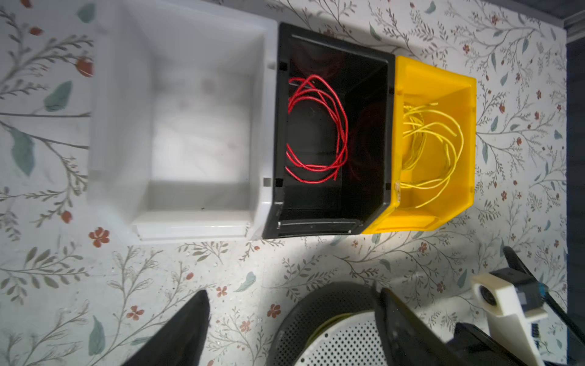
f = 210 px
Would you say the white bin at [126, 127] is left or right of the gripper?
Left
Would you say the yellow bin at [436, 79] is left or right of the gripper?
Right
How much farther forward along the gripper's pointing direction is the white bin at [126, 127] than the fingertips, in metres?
Roughly 0.094 metres
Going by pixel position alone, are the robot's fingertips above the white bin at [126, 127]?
No
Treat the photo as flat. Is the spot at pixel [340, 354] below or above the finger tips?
Below
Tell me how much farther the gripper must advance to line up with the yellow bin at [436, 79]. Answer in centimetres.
Roughly 19.0 centimetres
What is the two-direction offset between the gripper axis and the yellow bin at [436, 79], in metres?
0.164 metres to the right, then 0.082 metres up
